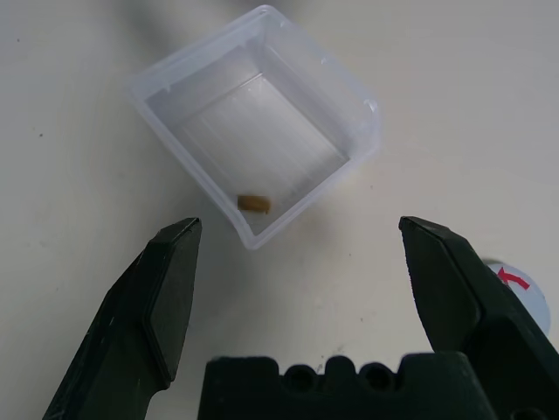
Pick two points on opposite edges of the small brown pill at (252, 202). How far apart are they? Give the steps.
Real size ≈ 2.0 cm
Endpoints: (238, 201), (270, 205)
Size in the image = √((270 - 238)² + (205 - 201)²) = 32 px
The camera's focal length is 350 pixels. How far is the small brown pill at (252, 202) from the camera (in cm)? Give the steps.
Depth = focal length × real size / size in the image = 350 × 2.0 / 32 = 21.9 cm
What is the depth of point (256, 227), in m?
0.214
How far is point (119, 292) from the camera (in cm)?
8.3
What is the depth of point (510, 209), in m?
0.232
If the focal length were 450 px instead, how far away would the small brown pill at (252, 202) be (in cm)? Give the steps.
Depth = focal length × real size / size in the image = 450 × 2.0 / 32 = 28.1 cm
